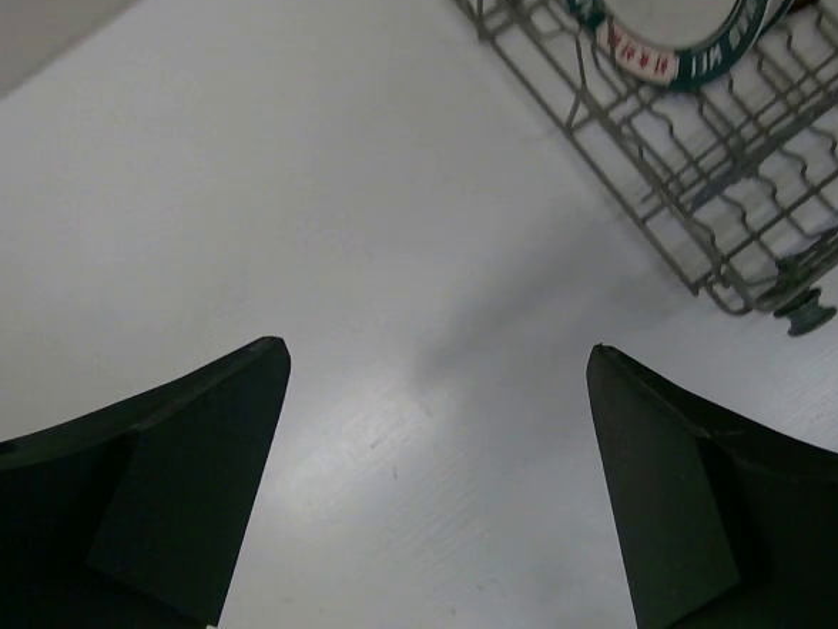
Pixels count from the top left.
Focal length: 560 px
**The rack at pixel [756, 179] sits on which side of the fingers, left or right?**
right

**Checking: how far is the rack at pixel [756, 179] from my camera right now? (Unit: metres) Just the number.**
0.414

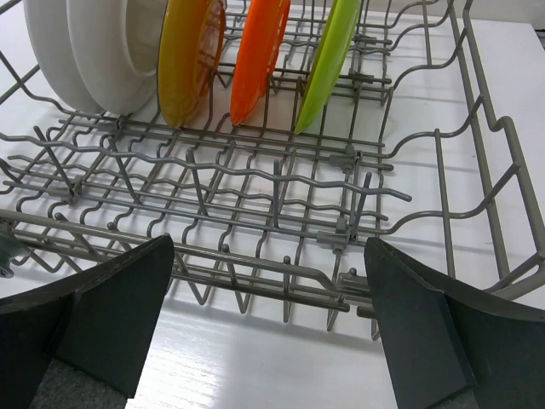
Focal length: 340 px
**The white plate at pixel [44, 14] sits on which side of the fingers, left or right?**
left

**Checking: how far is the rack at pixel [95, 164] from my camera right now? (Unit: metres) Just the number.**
0.308

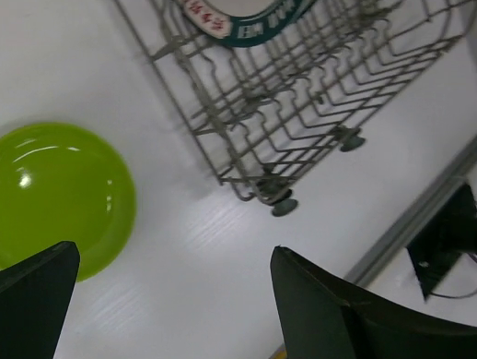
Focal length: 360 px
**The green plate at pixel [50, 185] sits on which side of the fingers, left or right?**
left

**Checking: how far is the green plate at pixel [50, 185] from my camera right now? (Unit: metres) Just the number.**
0.338

